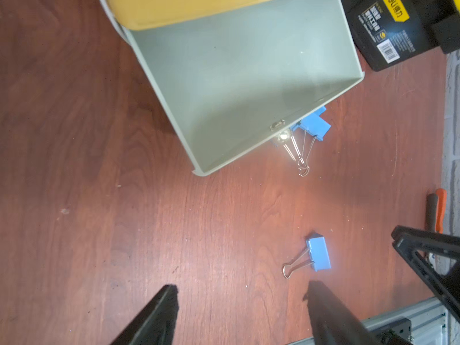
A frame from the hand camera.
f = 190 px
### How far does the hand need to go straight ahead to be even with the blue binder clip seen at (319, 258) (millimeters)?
About 156 mm.

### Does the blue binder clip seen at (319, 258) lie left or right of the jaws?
right

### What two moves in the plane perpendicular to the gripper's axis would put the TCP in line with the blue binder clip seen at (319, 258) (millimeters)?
116 mm right; 154 mm down.

